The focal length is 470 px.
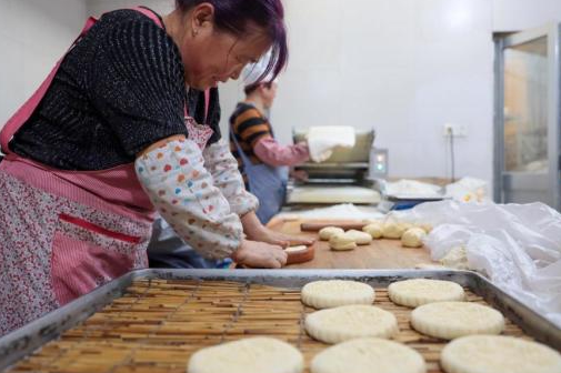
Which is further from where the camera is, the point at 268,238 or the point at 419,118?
the point at 419,118

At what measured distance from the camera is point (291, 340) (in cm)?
81

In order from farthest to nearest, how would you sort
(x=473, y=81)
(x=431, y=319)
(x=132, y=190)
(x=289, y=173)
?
(x=473, y=81), (x=289, y=173), (x=132, y=190), (x=431, y=319)

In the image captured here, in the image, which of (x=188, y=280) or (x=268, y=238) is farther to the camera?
(x=268, y=238)

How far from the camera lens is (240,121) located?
9.12ft

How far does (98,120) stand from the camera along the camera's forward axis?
3.70 feet

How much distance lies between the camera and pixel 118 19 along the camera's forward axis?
109cm

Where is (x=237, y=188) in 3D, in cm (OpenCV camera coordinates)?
(-15, 1, 164)

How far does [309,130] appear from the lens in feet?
10.2

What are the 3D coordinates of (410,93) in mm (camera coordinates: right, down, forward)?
(1160, -828, 4195)

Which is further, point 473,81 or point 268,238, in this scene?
point 473,81

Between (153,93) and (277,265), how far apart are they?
0.53 metres

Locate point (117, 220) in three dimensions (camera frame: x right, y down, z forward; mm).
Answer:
(-412, 85, 1201)

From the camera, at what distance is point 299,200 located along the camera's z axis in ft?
9.50

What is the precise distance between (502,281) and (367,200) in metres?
1.72

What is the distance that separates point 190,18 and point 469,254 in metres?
0.93

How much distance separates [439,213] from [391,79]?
102 inches

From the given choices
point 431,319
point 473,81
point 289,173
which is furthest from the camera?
point 473,81

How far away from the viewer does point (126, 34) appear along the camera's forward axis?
3.48 ft

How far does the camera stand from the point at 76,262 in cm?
116

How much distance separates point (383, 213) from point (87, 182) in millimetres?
1738

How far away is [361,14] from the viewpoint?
13.7ft

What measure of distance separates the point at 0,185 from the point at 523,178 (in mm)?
3966
